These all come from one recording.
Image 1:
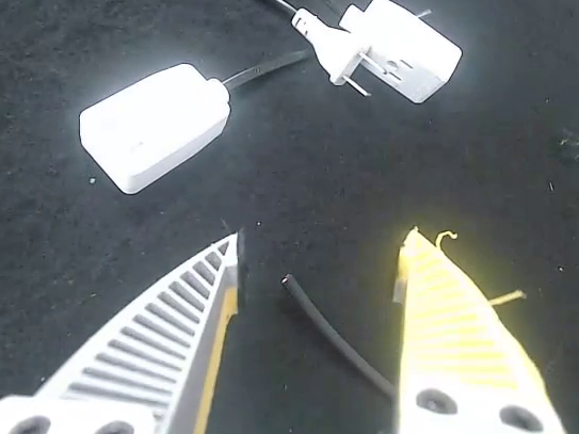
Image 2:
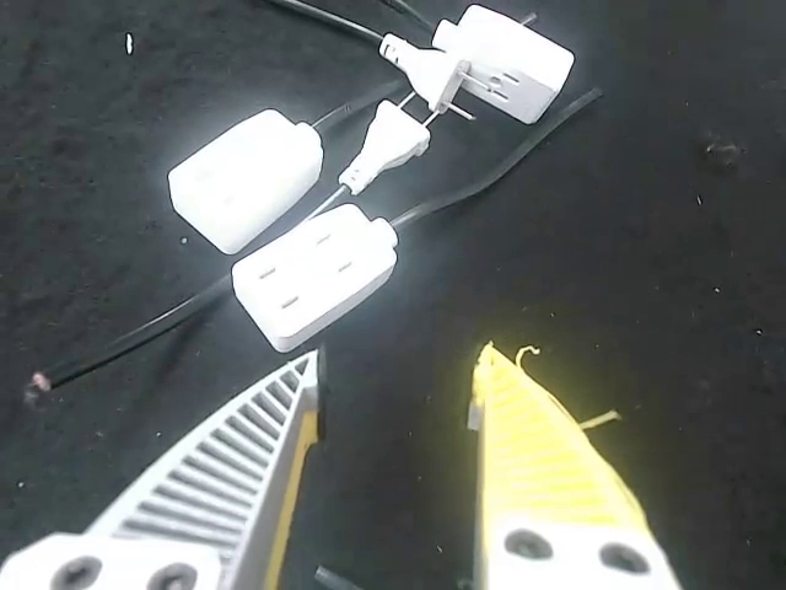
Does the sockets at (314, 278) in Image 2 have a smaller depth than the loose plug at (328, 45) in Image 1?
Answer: yes
